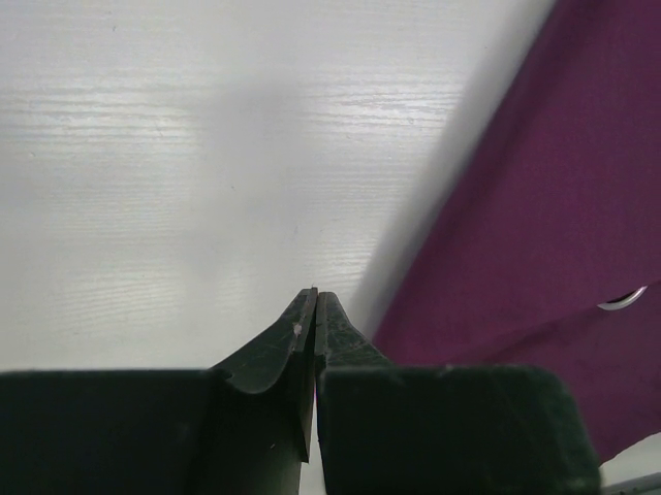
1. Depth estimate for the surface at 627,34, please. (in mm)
Maybe 232 mm.
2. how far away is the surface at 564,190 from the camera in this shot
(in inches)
9.9 in.
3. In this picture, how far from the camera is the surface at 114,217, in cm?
That's 23.3 cm.
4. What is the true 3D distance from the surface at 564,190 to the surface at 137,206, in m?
That's roughly 0.261 m.
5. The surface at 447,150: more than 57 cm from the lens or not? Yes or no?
No.
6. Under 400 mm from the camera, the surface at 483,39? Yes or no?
Yes.
